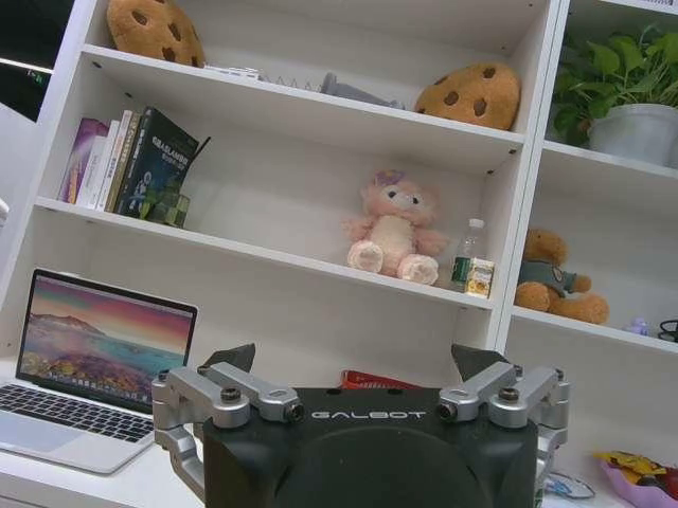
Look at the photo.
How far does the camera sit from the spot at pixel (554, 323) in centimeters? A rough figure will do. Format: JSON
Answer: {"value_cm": 80}
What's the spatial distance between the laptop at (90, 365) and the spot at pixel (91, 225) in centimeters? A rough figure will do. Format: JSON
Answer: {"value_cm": 47}
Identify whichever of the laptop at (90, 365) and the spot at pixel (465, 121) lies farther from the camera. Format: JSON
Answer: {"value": "spot at pixel (465, 121)"}
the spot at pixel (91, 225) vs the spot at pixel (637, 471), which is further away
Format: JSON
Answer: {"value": "spot at pixel (91, 225)"}
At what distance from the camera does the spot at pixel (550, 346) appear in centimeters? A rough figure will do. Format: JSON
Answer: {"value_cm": 104}
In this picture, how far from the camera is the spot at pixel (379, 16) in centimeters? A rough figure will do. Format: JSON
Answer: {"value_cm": 106}
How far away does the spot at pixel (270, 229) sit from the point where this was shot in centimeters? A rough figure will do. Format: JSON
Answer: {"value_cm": 108}
